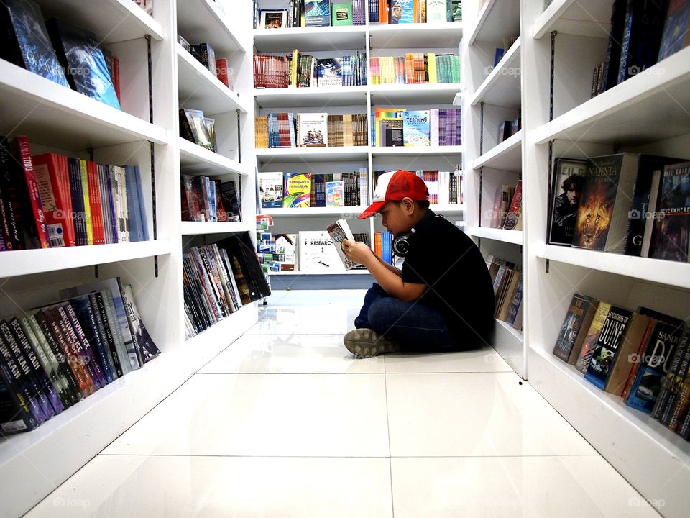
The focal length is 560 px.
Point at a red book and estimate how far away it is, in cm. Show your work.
Pixel: (32, 191)
Endpoints: (21, 135), (45, 247)
Size in pixels = √((45 − 21)² + (247 − 135)²) = 115 px
Real size ≈ 22.0 cm
Depth = focal length × real size / size in pixels = 560 × 22.0 / 115 = 107.1 cm
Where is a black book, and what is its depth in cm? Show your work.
Pixel: (36, 367)
Endpoints: (11, 318), (59, 413)
Size in pixels = √((59 − 11)² + (413 − 318)²) = 106 px
Real size ≈ 20.3 cm
Depth = focal length × real size / size in pixels = 560 × 20.3 / 106 = 107.2 cm
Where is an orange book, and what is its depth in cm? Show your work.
Pixel: (56, 198)
Endpoints: (47, 153), (65, 246)
Size in pixels = √((65 − 47)² + (246 − 153)²) = 95 px
Real size ≈ 19.5 cm
Depth = focal length × real size / size in pixels = 560 × 19.5 / 95 = 114.9 cm
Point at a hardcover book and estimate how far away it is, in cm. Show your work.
Pixel: (606, 203)
Endpoints: (594, 249), (619, 153)
Size in pixels = √((619 − 594)² + (249 − 153)²) = 99 px
Real size ≈ 21.9 cm
Depth = focal length × real size / size in pixels = 560 × 21.9 / 99 = 123.9 cm
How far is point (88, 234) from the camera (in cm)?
122.8
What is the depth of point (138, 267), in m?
1.46
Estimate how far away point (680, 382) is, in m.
0.98
